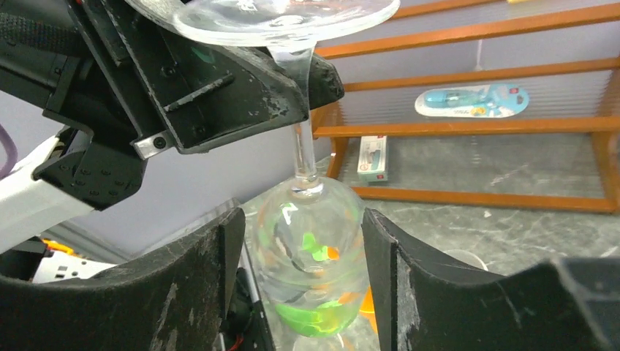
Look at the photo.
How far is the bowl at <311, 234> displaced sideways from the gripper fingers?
Right: 0.004 meters.
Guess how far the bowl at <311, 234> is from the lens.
~0.143 meters.
